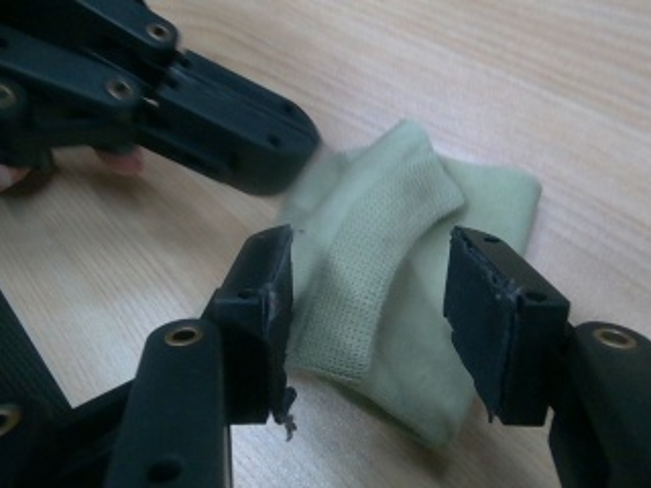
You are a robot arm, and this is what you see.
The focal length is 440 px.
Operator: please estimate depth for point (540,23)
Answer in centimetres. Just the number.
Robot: 16.1
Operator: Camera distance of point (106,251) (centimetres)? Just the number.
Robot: 16.1
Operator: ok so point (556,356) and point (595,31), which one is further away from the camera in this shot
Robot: point (595,31)
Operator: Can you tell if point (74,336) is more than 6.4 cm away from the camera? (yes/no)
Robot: Yes.
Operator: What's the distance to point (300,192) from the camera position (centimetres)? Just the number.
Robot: 15.0
